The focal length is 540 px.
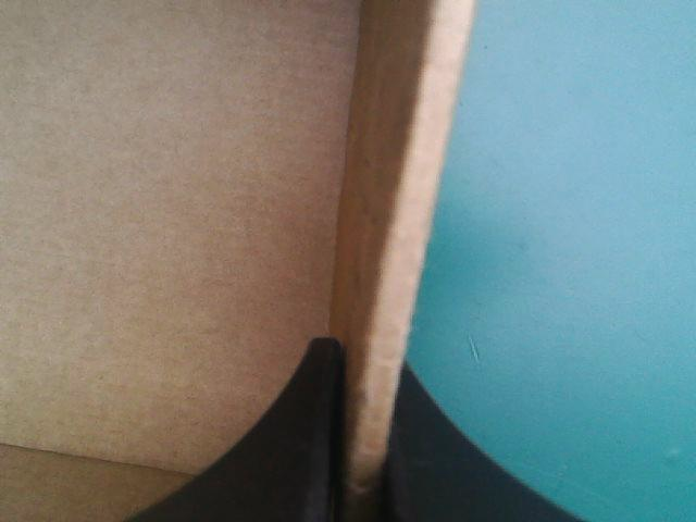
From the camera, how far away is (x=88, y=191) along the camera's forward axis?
17.3 centimetres

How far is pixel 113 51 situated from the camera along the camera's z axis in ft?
0.545

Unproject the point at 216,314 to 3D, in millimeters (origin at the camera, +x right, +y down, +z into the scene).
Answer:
(-43, 26, 177)

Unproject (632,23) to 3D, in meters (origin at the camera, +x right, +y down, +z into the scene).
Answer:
(0.083, -0.062, 0.159)

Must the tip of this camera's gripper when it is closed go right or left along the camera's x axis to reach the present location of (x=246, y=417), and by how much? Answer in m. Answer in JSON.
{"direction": "left", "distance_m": 0.035}

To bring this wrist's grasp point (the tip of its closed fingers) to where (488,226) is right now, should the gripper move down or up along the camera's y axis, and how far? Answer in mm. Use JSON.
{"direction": "up", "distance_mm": 35}

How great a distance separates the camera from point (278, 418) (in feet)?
0.278

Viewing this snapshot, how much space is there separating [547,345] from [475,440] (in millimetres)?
41

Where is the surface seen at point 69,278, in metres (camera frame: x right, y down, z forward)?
(-0.091, 0.014, 0.178)

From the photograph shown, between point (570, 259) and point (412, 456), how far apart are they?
0.118 m

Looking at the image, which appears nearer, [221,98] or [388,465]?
[388,465]

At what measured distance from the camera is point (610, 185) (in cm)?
16.7

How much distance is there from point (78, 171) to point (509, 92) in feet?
0.449

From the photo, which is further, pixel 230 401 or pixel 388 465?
pixel 230 401

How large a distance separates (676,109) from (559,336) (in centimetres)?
7.8

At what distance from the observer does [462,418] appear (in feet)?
0.604

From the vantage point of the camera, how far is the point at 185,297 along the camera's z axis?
177 millimetres

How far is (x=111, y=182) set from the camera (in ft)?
0.566

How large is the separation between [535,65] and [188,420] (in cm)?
15.9

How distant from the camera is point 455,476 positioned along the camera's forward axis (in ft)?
0.227

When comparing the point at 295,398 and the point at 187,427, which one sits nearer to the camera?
the point at 295,398

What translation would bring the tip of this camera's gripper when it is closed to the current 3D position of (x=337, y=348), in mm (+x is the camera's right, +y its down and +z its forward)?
(-3, -9, -11)

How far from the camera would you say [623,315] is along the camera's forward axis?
0.174 meters

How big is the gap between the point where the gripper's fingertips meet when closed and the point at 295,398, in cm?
3.3

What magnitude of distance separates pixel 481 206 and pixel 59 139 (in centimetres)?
13.5
